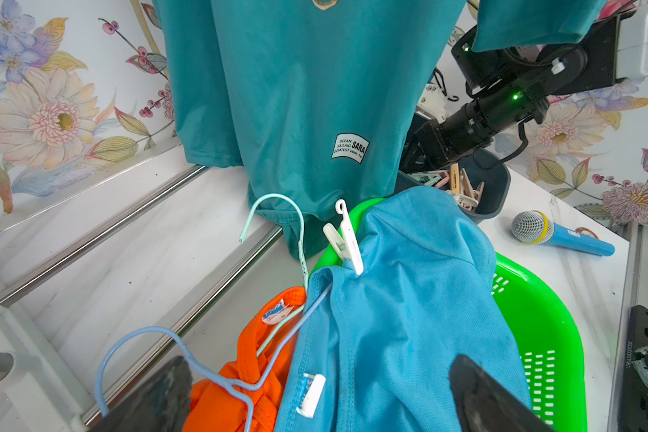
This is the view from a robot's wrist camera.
distance, fingertips to the blue t-shirt at (299, 72) (millimetres) = 276
distance, fingertips to the white clothespin at (344, 244) (millimetres) = 187
distance, fingertips to the orange garment at (213, 428) (millimetres) = 129
